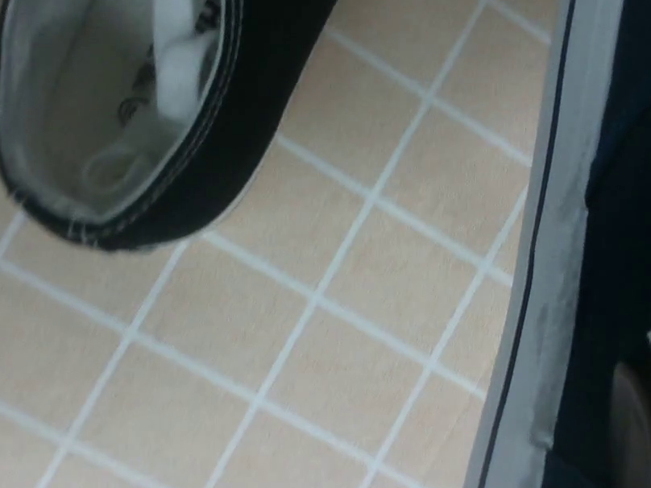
depth at pixel [446, 484] = 26.4 centimeters.
depth to pixel [241, 23] = 18.7 centimeters.
measured depth of pixel [391, 445] = 26.2 centimeters.
estimated 3D distance, pixel [391, 445] to pixel [183, 34] = 15.8 centimeters.
pixel [441, 199] observed depth = 26.0 centimeters.
direct distance pixel [441, 199]–pixel [647, 425] = 17.7 centimeters.
pixel [647, 425] z distance from camera = 8.7 centimeters.
